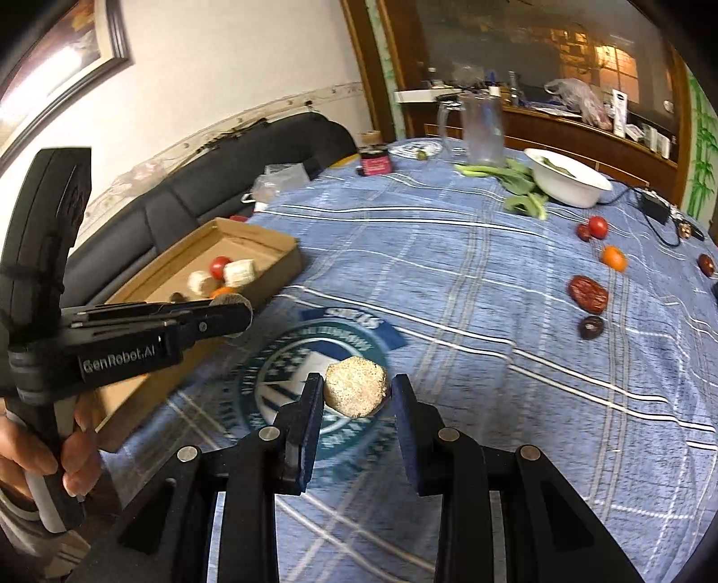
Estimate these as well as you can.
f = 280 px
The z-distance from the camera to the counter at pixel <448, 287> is 24 cm.
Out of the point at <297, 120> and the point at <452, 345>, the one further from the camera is the point at <297, 120>.
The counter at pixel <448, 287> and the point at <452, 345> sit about 6 cm from each other.
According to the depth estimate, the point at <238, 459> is 6 cm from the camera.
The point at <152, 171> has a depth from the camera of 79 cm.
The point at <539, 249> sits 22 cm from the camera.
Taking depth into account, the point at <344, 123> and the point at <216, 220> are 139 cm apart.
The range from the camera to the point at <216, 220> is 37 cm.
